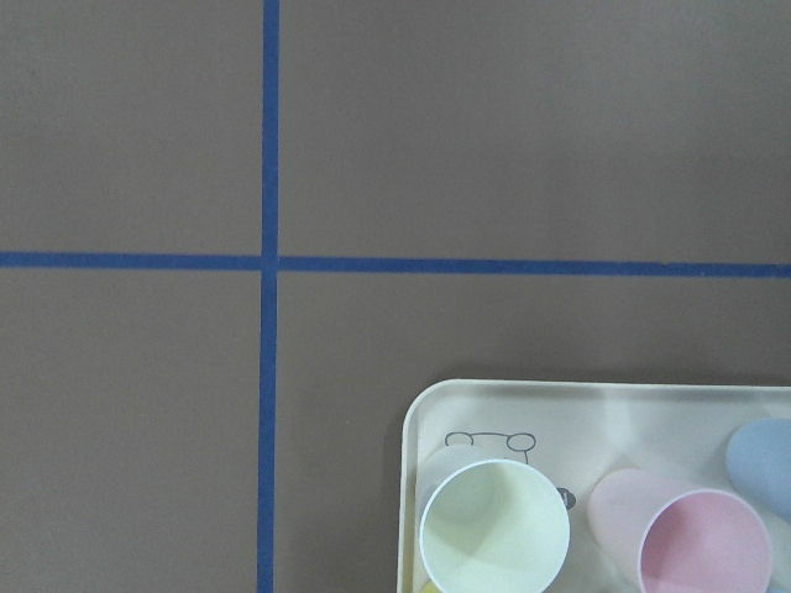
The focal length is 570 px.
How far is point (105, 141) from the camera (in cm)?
35.6
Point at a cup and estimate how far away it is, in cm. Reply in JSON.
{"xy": [676, 536], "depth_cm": 36.6}
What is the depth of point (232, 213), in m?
0.363
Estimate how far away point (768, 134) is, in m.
0.408
